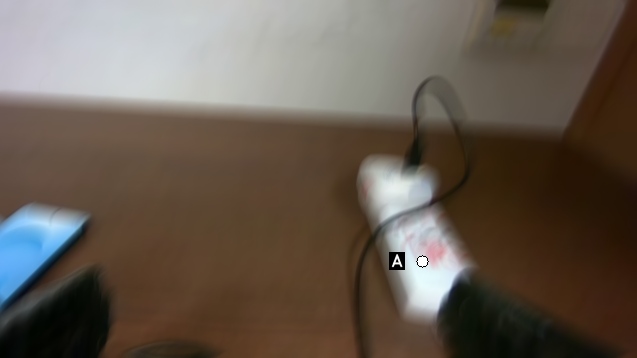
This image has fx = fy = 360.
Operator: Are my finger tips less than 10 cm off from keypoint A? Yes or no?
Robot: no
